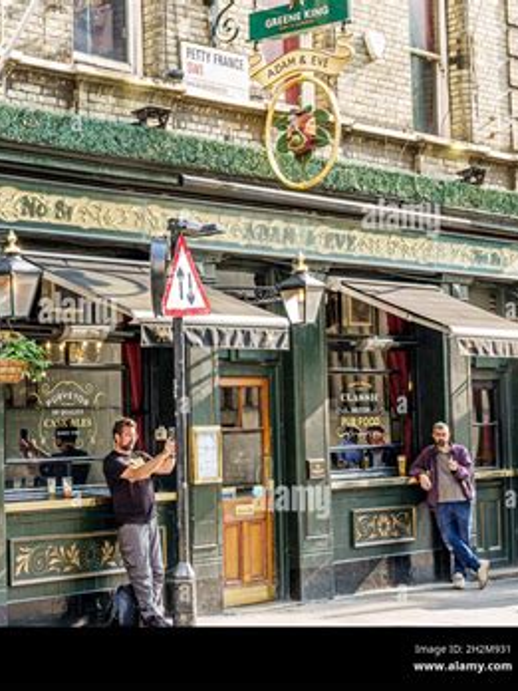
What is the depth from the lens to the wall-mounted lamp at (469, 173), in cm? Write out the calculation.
Opposite edges: (456, 174), (486, 174)
Actual size across the view ≈ 36.2 cm
Size in pixels = 486 - 456 = 30 px
Focal length ≈ 1460 px
Depth = focal length × actual size / size in pixels = 1460 × 36.2 / 30 = 1761.7 cm
